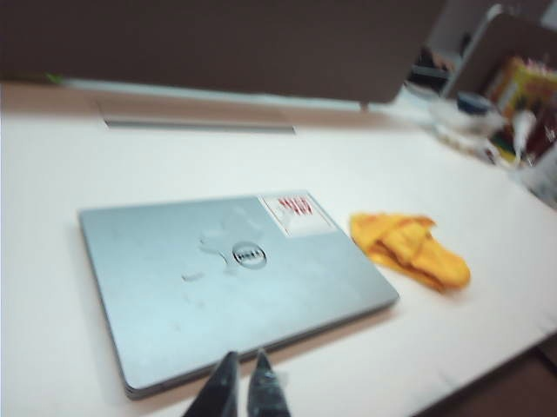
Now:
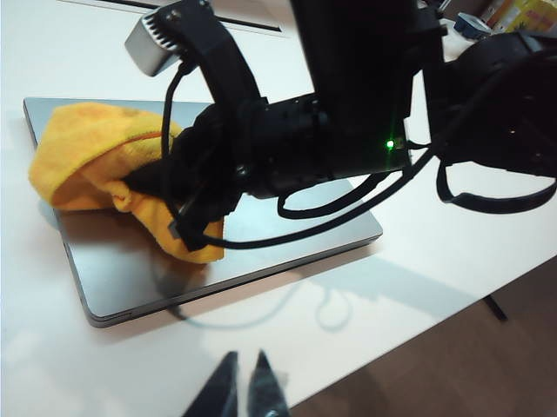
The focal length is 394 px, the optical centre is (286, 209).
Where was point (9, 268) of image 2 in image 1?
[62, 350]
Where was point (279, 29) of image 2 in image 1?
[293, 131]
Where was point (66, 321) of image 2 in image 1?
[108, 394]
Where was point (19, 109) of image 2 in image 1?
[73, 219]
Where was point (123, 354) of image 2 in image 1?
out of view
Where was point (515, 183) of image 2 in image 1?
[541, 242]
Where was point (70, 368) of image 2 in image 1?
out of view
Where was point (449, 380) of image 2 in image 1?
out of view
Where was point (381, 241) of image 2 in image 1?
[402, 308]
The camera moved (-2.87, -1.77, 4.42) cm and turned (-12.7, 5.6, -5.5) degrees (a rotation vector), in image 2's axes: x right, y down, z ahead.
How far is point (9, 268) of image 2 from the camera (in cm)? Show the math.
In image 1: (62, 350)
Lens distortion: small
Corrected for the turn = (62, 350) rotated by (12.7, -5.6, 5.5) degrees = (12, 239)
Shift in y = 239 − 268 = -29 px
Pixels from centre = 239 − 209 = 30 px
Depth = (focal length × move down − pixels from centre × move ahead) ÷ shift = (394 × (-1.77) − 30 × 4.42) ÷ (-29) = (-697.38 − 132.6) ÷ (-29) = -829.98 ÷ (-29) = 28.6 cm
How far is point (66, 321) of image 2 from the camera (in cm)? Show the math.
In image 1: (108, 394)
Lens distortion: small
Corrected for the turn = (108, 394) rotated by (12.7, -5.6, 5.5) degrees = (61, 284)
Shift in y = 284 − 321 = -37 px
Pixels from centre = 284 − 209 = 75 px
Depth = (focal length × move down − pixels from centre × move ahead) ÷ shift = (394 × (-1.77) − 75 × 4.42) ÷ (-37) = (-697.38 − 331.5) ÷ (-37) = -1028.88 ÷ (-37) = 27.8 cm
